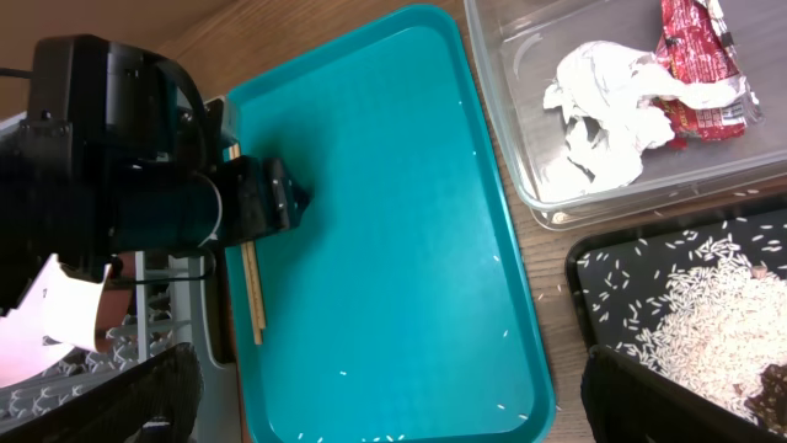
the teal tray at pixel (397, 356) distance (gripper tips): 290 mm.
range to the black tray at pixel (764, 211) from gripper tips: 324 mm.
